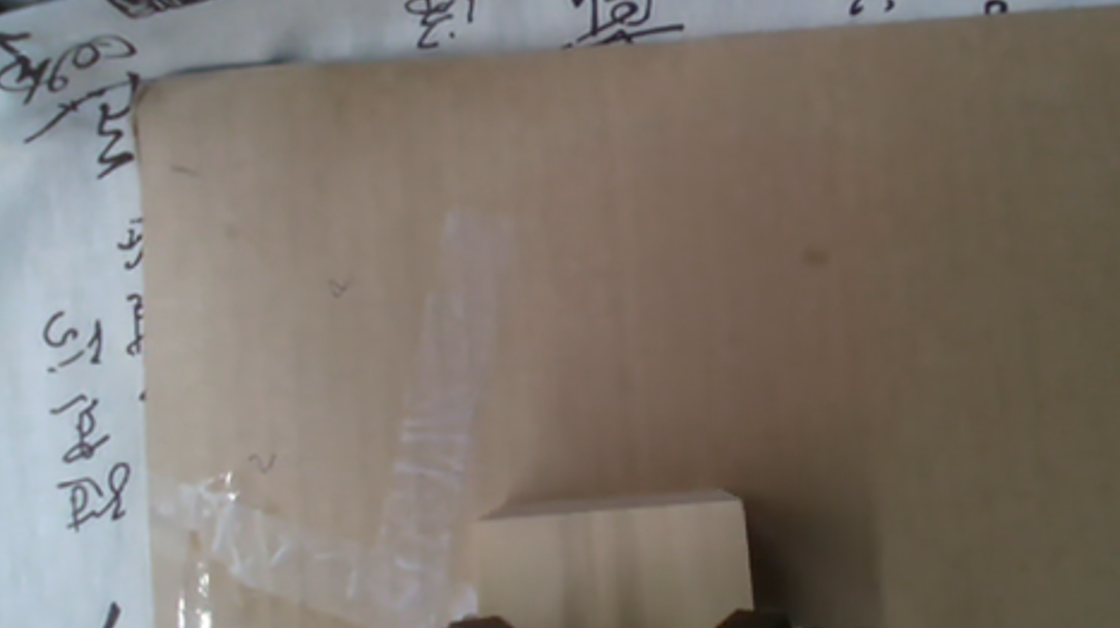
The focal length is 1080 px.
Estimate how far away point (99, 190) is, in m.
0.299
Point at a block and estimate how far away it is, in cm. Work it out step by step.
Position in the image: (612, 576)
Edges: (477, 593), (750, 574)
Span in pixels = √((750 − 477)² + (593 − 574)²) = 274 px
Real span ≈ 5.0 cm
Depth = focal length × real span ÷ span in pixels = 1080 × 5.0 ÷ 274 = 19.7 cm
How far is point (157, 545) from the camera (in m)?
0.285
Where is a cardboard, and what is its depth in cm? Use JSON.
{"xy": [936, 281], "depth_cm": 29.3}
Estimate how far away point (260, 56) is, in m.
0.299
